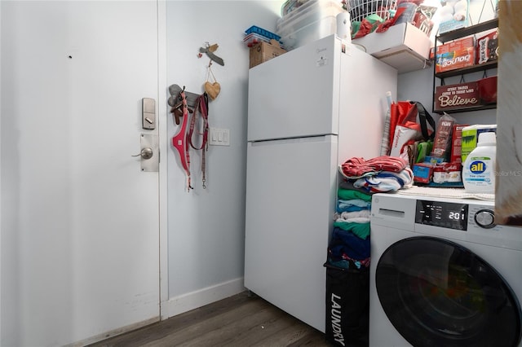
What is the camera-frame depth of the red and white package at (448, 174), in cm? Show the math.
Edge pixels: (433, 173), (461, 173)
Physical size across the view ≈ 15.0 cm
Size in the image = 461 − 433 = 28 px
Focal length ≈ 260 px
Distance from the camera = focal length × physical size / size in the image = 260 × 15.0 / 28 = 139.3 cm
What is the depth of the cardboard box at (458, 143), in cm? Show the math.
Edge pixels: (460, 124), (454, 162)
Physical size across the view ≈ 21.2 cm
Size in the image = √((460 − 454)² + (162 − 124)²) = 38 px
Distance from the camera = focal length × physical size / size in the image = 260 × 21.2 / 38 = 145.1 cm
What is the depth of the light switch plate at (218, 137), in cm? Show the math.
Edge pixels: (208, 136), (229, 136)
Physical size across the view ≈ 14.2 cm
Size in the image = 229 − 208 = 21 px
Distance from the camera = focal length × physical size / size in the image = 260 × 14.2 / 21 = 175.8 cm
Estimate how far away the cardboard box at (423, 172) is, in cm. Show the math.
Edge pixels: (423, 162), (423, 184)
Physical size across the view ≈ 11.9 cm
Size in the image = 184 − 162 = 22 px
Distance from the camera = focal length × physical size / size in the image = 260 × 11.9 / 22 = 140.6 cm
